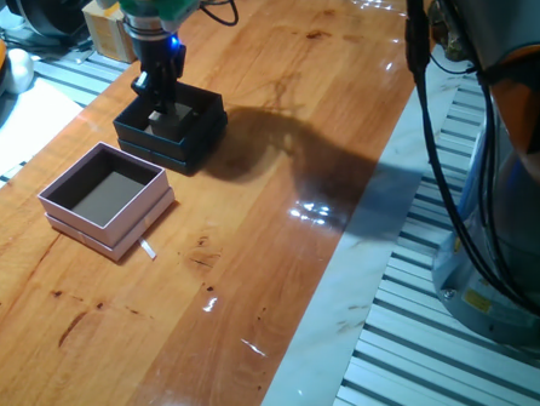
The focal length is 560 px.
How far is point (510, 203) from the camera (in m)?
0.674
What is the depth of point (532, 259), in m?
0.663
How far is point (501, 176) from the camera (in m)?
0.691
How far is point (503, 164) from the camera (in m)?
0.695
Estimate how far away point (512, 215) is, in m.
0.669
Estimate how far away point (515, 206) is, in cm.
67.0
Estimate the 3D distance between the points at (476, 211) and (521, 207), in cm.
6.0
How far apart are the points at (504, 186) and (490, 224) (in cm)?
5.0
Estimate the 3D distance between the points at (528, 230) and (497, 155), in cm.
10.9
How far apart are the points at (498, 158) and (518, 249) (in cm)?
11.9
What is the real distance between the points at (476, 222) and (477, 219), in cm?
0.4
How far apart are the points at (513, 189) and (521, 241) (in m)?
0.063
